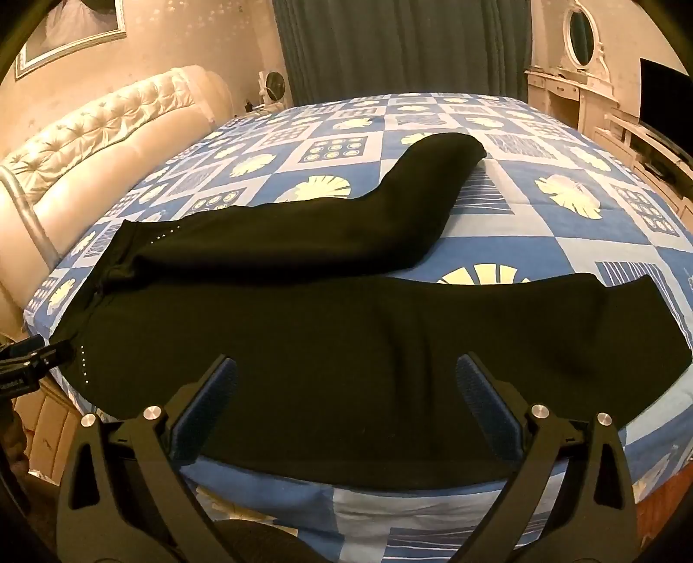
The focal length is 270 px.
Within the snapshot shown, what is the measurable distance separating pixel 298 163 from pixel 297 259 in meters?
0.360

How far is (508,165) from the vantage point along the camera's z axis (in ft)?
1.276

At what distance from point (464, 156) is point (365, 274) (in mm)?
184

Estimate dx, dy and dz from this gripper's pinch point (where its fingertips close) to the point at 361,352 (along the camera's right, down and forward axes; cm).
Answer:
(0.8, 1.6, 6.0)

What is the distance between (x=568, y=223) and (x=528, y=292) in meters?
0.173

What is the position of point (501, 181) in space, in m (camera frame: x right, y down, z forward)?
(0.239, -0.154, 0.349)

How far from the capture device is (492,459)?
0.114 metres

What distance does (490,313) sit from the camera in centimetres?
19.0

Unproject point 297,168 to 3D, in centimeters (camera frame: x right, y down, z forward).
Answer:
(-10.5, -22.9, 50.9)

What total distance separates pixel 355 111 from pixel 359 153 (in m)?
0.589

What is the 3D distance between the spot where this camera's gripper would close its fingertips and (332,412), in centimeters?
5.9

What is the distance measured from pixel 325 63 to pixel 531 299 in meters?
2.977

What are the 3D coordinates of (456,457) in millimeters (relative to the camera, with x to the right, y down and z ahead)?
(63, 104, 122)

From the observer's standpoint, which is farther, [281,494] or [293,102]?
[293,102]

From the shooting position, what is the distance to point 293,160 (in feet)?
1.821

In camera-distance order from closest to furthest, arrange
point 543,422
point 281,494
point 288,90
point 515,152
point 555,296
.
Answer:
1. point 543,422
2. point 281,494
3. point 555,296
4. point 515,152
5. point 288,90

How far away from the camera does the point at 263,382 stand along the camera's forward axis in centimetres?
18.3

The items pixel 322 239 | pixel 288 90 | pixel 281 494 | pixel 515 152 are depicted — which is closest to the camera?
pixel 281 494

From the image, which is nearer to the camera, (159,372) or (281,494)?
(281,494)

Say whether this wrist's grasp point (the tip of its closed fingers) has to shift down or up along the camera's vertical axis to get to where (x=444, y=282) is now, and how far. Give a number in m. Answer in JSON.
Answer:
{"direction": "up", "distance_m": 0.035}

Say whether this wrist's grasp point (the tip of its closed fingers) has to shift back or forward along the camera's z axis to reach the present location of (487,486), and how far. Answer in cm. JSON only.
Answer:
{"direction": "back", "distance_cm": 2.5}

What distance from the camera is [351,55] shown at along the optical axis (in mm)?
1998

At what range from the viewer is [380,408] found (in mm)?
156

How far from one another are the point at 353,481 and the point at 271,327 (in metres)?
0.142

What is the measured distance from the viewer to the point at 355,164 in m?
0.471

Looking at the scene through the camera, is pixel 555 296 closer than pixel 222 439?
No

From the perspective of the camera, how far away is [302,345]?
203 mm
